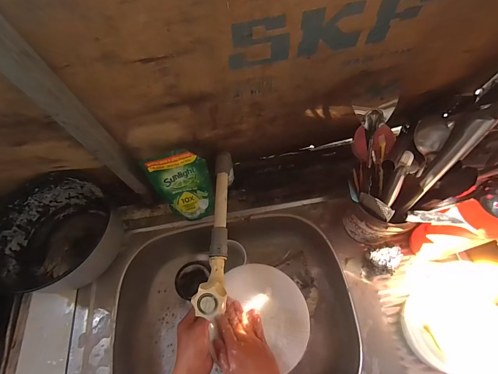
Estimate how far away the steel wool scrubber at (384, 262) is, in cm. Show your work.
Edges: (362, 260), (402, 260)
Real size ≈ 8.0 cm
Size in pixels = 402 - 362 = 40 px
Focal length ≈ 270 px
Distance from the camera = focal length × real size / size in pixels = 270 × 8.0 / 40 = 54.0 cm
